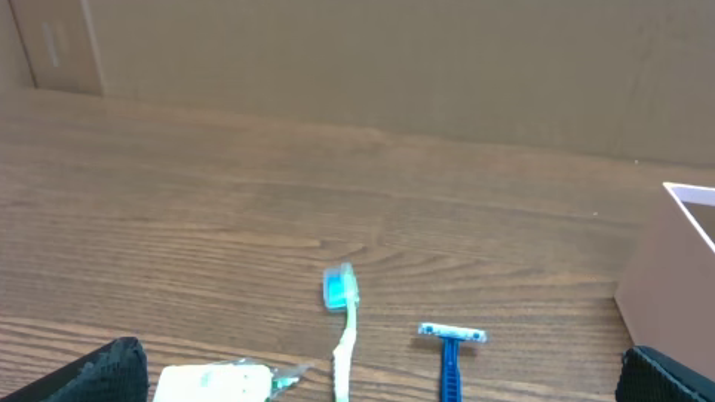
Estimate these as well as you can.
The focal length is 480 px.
Query: Distance of the spot at pixel (407, 155) from the lens in mm? Just the number.
Result: 560
Query: Distance of the spot at pixel (233, 126) from the lens in mm? Just the number.
Result: 599
Query: Distance of the spot at pixel (561, 196) from the lens in mm? Just the number.
Result: 496
Query: Distance of the spot at pixel (546, 22) from the lens in mm? Just the number.
Result: 517
Query: Distance of the spot at pixel (310, 46) from the lens in mm? Just the number.
Result: 575
